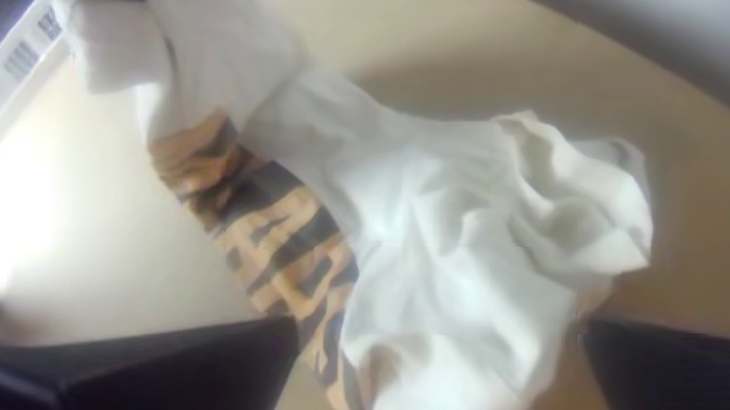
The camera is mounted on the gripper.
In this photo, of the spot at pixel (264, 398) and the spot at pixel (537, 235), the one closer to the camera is the spot at pixel (264, 398).
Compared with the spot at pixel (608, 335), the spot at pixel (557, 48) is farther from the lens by 28.6 cm.
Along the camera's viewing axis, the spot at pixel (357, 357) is 22.4 cm out.
